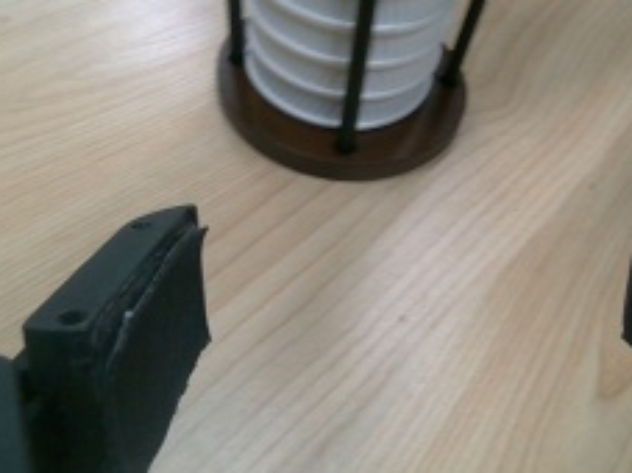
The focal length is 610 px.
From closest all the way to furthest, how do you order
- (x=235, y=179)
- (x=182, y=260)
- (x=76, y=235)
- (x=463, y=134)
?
(x=182, y=260), (x=76, y=235), (x=235, y=179), (x=463, y=134)

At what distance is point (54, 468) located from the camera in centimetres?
7.1

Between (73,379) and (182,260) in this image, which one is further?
(182,260)

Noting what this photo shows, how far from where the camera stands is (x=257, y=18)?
0.22 m

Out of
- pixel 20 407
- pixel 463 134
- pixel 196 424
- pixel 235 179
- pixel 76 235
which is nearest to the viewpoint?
pixel 20 407

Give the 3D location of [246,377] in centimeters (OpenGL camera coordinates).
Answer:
(-2.1, -4.2, -18.6)

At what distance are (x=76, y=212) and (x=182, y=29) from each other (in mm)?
110

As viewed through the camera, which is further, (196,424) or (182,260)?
(196,424)

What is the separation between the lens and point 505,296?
21.1 cm

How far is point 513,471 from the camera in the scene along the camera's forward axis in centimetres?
17.6

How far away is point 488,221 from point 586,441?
0.09 metres

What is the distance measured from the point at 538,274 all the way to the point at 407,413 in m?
0.07

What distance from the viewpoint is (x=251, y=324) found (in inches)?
7.71

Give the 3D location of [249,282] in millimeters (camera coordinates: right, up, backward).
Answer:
(-22, -15, -205)

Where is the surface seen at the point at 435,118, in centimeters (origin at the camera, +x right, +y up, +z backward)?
(5.0, 4.9, -24.5)

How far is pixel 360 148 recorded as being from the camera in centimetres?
23.1

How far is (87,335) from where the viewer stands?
0.221 feet

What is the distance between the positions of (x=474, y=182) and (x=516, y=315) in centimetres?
6.1

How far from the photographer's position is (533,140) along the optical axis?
0.852 feet

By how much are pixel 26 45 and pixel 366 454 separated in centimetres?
21.7

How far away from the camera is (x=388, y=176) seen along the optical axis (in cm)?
23.6

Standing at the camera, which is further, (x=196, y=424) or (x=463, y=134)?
(x=463, y=134)
